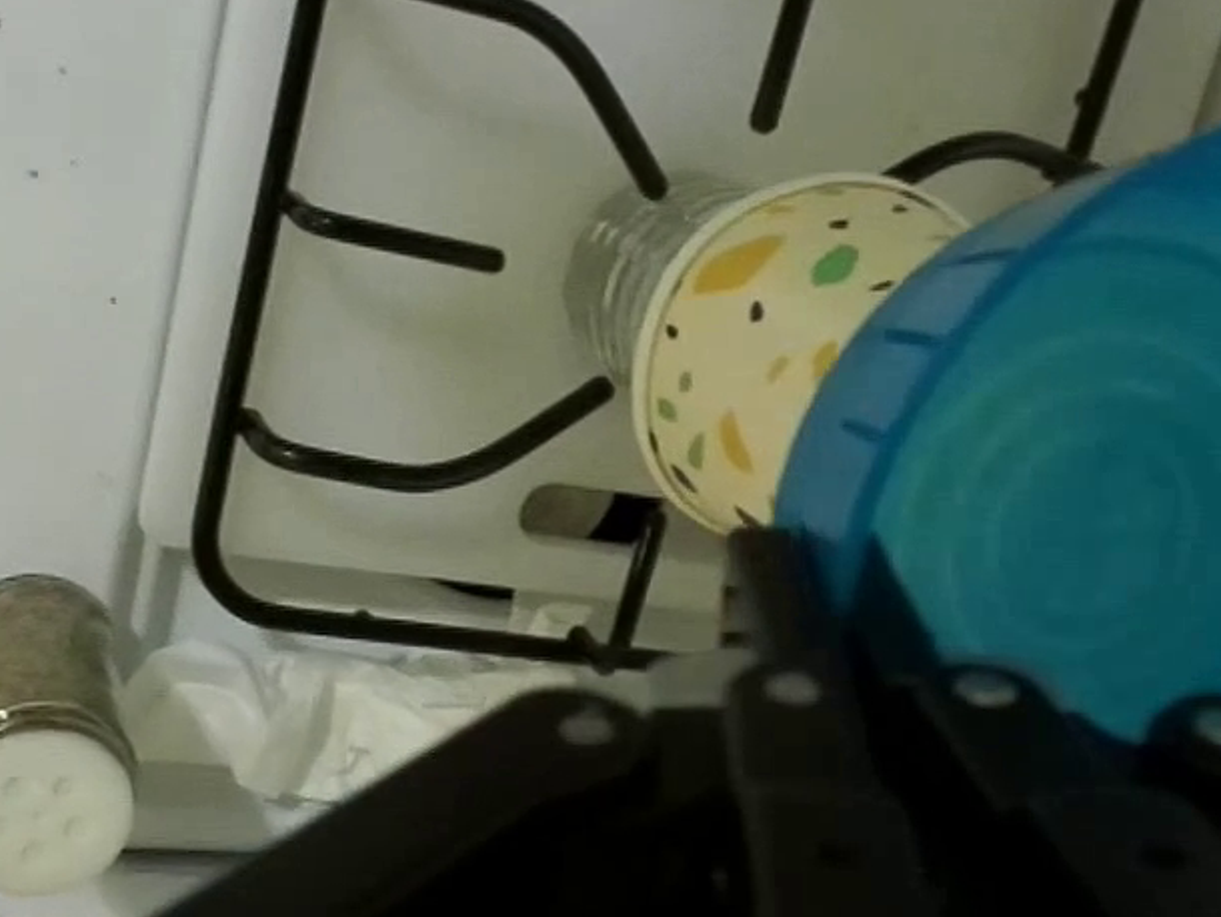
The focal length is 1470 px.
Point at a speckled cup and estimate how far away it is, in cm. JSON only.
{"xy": [771, 279], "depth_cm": 28.3}
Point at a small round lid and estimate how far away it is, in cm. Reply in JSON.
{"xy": [43, 789], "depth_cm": 31.4}
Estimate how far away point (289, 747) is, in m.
0.423
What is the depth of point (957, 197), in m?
0.408
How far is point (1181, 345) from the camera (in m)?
0.202
